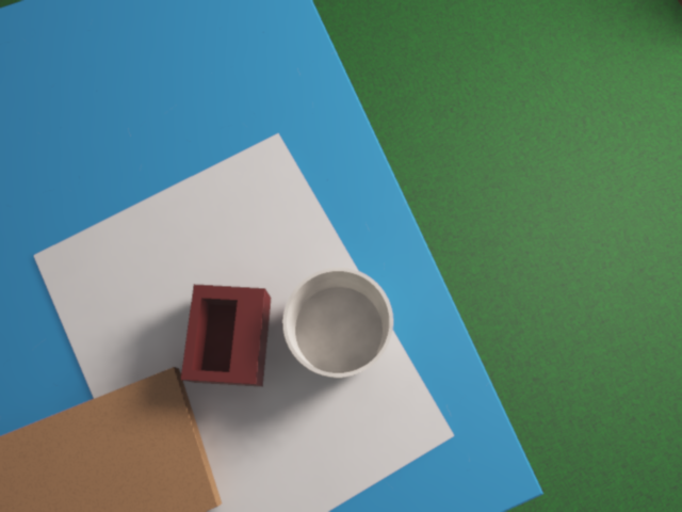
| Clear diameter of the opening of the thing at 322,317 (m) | 0.12 |
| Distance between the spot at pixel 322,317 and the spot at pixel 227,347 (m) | 0.12 |
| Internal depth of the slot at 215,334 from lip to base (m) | 0.04 |
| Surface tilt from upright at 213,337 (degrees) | 90 |
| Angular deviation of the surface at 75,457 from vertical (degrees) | 90 |
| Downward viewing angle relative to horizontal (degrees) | 74 |
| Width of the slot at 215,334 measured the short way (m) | 0.04 |
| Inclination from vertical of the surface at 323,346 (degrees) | 90 |
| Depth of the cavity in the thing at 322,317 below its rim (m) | 0.07 |
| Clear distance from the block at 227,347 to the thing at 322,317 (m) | 0.03 |
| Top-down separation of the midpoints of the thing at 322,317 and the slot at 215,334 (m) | 0.14 |
